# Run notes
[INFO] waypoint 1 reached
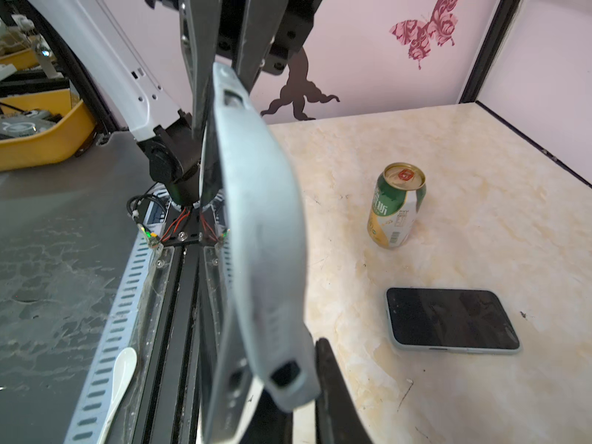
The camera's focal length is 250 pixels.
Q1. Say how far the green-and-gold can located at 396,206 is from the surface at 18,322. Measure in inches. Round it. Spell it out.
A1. Twenty-one inches

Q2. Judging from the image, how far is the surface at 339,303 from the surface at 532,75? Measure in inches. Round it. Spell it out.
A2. Twenty-eight inches

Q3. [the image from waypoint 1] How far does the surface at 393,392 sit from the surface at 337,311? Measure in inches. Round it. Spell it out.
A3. Four inches

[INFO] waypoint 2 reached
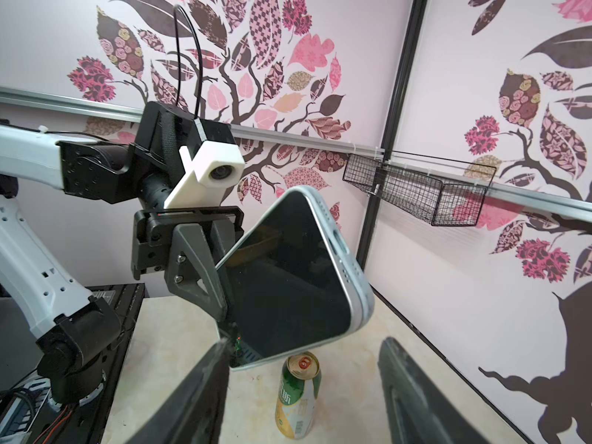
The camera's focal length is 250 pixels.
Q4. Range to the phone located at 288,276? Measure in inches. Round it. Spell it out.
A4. Six inches

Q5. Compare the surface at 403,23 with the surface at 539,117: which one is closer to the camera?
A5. The surface at 539,117

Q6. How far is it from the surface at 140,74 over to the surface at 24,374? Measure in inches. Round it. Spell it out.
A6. Twenty-three inches

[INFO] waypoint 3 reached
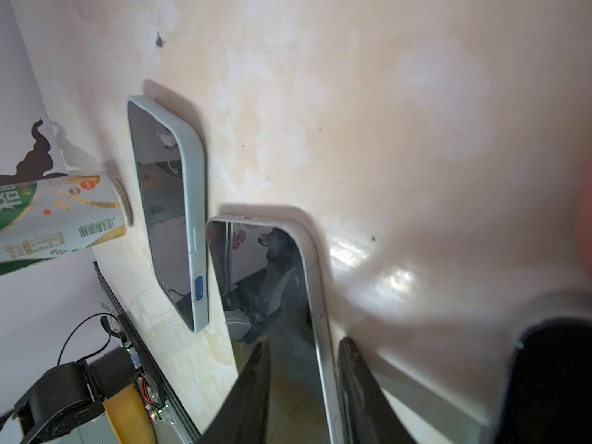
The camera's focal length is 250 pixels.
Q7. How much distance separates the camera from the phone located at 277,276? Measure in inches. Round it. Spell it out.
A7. Four inches

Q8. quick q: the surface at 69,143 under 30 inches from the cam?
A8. Yes

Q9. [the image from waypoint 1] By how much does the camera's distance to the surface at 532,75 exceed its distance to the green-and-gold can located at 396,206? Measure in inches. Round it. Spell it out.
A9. Nine inches

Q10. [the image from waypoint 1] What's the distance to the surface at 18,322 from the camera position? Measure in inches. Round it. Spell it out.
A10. Fourteen inches

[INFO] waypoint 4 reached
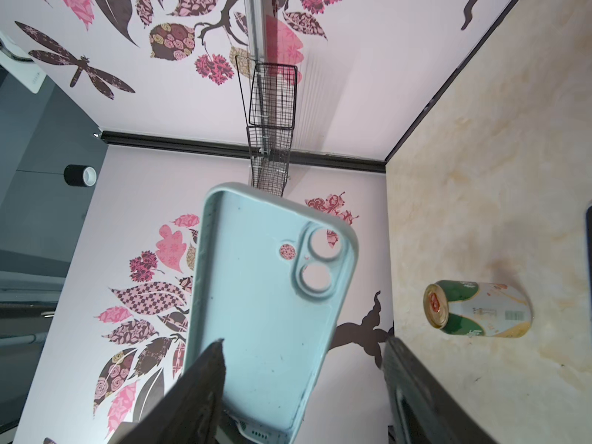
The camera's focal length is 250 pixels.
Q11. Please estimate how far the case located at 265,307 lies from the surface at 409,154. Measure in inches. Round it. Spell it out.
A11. Twenty-six inches

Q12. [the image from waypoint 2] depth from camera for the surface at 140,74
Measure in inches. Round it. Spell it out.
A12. Twenty-three inches

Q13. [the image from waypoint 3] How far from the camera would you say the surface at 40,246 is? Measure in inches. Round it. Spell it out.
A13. Eight inches

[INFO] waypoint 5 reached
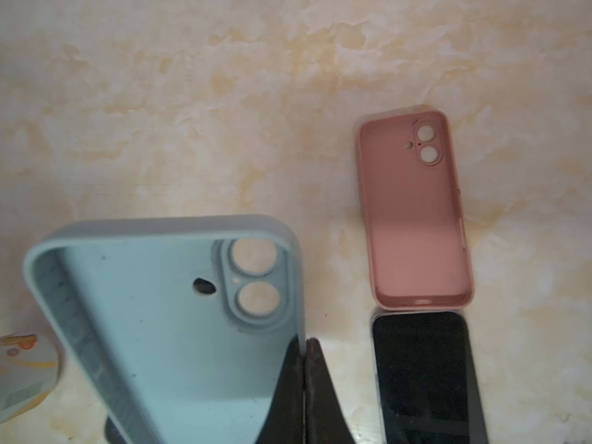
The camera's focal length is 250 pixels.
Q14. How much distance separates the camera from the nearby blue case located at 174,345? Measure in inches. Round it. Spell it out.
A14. Four inches

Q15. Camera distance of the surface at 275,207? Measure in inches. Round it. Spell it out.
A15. Nine inches

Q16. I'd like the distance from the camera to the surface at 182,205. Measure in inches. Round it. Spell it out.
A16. Ten inches

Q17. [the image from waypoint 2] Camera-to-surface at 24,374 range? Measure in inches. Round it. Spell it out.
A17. Eighteen inches

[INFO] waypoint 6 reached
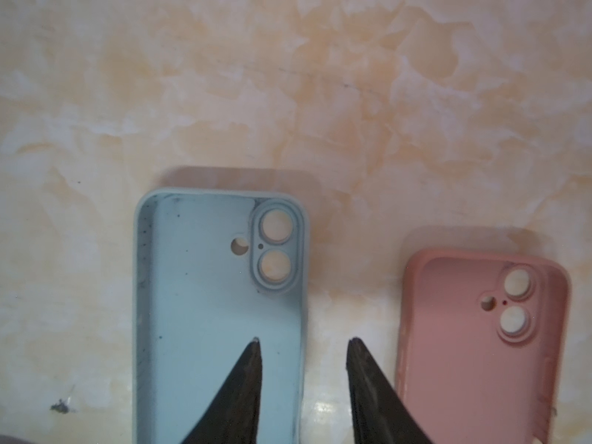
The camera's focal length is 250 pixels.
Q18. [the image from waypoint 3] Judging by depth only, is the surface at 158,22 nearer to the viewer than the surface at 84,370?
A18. Yes

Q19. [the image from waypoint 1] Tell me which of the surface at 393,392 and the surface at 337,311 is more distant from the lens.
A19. The surface at 337,311

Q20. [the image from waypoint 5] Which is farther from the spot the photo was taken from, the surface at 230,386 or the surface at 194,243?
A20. The surface at 230,386

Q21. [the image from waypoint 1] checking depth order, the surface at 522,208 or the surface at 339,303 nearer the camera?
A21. The surface at 339,303

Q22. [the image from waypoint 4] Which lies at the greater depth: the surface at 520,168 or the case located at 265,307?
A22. The surface at 520,168

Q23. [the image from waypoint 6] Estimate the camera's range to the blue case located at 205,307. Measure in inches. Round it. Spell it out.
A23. Five inches

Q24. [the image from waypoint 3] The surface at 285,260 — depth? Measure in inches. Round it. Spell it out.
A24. Four inches

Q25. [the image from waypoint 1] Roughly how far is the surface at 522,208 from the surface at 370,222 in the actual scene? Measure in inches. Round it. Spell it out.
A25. Twelve inches

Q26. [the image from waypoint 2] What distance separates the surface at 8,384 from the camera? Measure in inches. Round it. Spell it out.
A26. Seventeen inches

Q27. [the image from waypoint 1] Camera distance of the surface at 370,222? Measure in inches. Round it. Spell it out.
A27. Fifteen inches

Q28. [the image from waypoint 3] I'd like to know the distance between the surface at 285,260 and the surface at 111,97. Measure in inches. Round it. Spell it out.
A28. Eight inches

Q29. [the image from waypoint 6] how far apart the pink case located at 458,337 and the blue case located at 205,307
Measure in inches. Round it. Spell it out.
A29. Five inches

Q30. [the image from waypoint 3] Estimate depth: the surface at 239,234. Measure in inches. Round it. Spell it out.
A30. Five inches

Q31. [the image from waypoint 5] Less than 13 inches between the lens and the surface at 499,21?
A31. Yes

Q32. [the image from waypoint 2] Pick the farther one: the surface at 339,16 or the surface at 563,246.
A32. The surface at 339,16

